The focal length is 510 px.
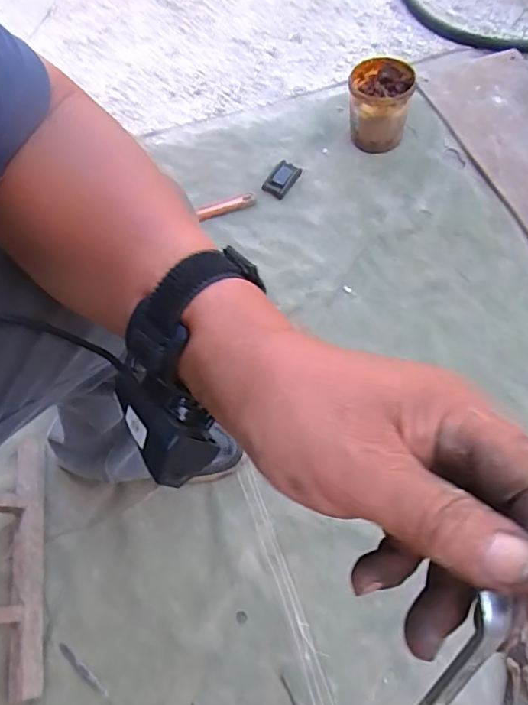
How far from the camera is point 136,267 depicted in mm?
240

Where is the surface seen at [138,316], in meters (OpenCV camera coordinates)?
(-0.059, -0.017, 0.240)

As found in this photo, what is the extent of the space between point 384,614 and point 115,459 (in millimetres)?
383

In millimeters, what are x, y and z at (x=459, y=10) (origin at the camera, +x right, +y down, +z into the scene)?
(472, -825, 1196)

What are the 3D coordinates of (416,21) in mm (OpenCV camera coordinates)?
(377, -814, 1224)

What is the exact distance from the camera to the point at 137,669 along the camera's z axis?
2.071ft

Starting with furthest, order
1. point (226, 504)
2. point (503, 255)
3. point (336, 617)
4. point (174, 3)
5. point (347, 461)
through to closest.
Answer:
point (174, 3) → point (503, 255) → point (226, 504) → point (336, 617) → point (347, 461)

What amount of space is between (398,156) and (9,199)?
2.873ft

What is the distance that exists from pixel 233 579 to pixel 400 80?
0.89m

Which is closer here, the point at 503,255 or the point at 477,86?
the point at 503,255

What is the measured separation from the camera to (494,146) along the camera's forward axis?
3.208ft

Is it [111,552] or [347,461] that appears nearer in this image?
[347,461]

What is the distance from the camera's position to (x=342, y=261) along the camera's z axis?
89.5 centimetres

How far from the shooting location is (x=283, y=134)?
106.9 cm

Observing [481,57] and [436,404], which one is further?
[481,57]

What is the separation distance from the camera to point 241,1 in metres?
1.37

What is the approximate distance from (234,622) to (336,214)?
26.88 inches

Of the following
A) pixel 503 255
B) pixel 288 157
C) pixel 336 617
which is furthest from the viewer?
pixel 288 157

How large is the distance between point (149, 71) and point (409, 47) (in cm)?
62.5

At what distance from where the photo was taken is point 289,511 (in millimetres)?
718

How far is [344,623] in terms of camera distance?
634mm

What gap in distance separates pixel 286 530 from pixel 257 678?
175mm

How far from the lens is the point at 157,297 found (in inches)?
9.25
